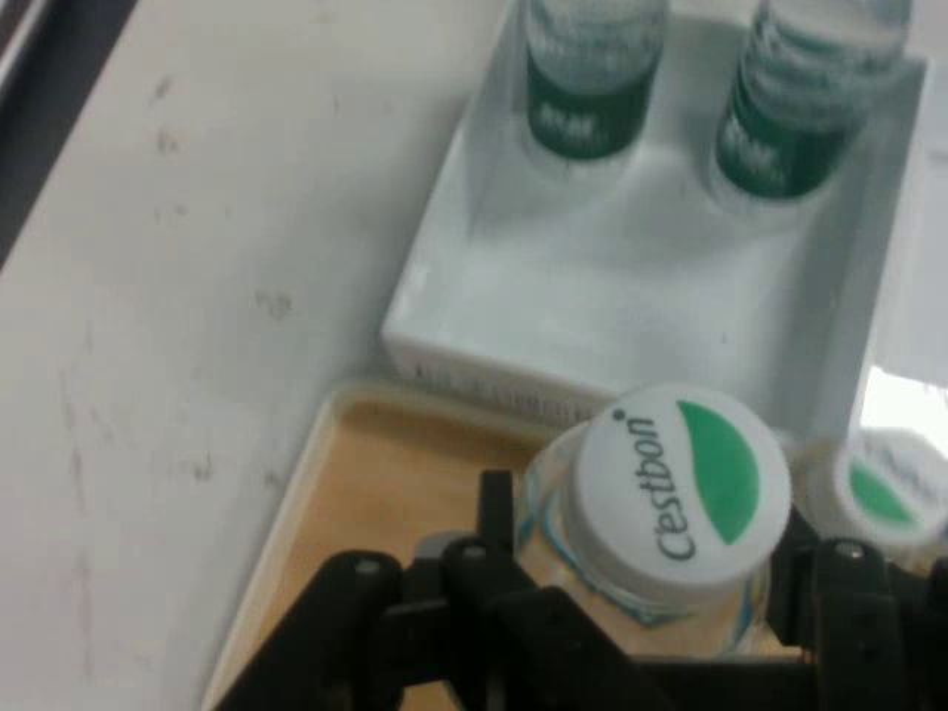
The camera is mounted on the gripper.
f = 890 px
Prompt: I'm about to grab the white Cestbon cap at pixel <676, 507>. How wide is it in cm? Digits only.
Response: 3.1

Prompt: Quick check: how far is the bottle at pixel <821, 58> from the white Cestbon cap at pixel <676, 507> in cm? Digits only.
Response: 28.0

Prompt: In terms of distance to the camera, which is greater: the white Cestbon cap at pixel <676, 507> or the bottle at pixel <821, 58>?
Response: bottle

